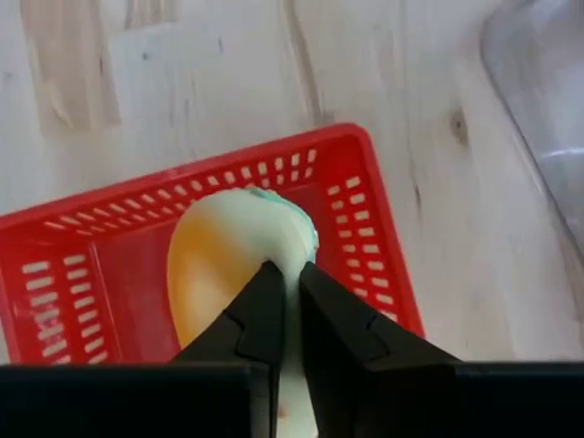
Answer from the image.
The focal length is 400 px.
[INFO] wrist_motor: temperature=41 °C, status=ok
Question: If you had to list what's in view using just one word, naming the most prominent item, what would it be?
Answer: Basket

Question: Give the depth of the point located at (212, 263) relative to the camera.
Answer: 11.9cm

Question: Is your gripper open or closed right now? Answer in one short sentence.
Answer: My gripper is closed on a pale yellow and white object.

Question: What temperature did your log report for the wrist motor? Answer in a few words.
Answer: 41 °C

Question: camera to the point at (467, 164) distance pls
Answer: 21.1cm

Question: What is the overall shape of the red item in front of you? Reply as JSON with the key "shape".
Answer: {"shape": "rectangular"}

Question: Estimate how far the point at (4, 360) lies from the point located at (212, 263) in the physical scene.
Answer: 16.8cm

